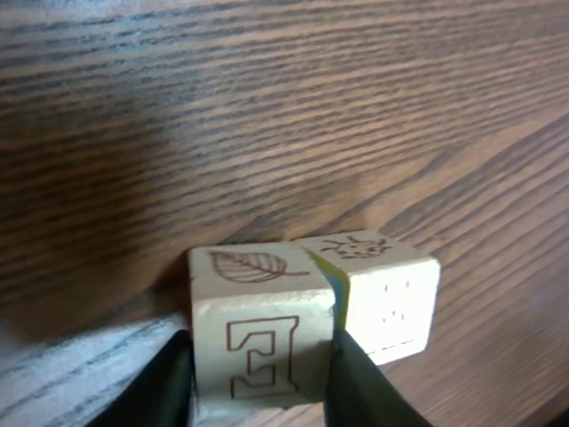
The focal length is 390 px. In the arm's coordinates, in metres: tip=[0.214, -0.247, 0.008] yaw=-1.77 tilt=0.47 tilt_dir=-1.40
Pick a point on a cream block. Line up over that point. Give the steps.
Cream block: pixel (262, 297)
Going straight down, the gripper lands at: (251, 350)
Gap right in the picture ~ -0.002 m
Gap up in the picture ~ 0.020 m
Picture right, in the arm's axes = (cos(yaw), sin(yaw)) = (cos(-1.77), sin(-1.77)) = (-0.198, -0.980)
Picture up, in the arm's axes = (-sin(yaw), cos(yaw)) = (0.980, -0.198)
Move = gap right * picture right + gap up * picture up = -0.002 * (-0.198, -0.980) + 0.020 * (0.980, -0.198) = (0.020, -0.002) m
New position = tip + move = (0.214, -0.247) + (0.020, -0.002) = (0.234, -0.249) m
Length of the move = sqrt(0.020**2 + (-0.002)**2) = 0.02010 m
Lined up before the move (within 0.02 m)? 0.02010 >= 0.02, so no
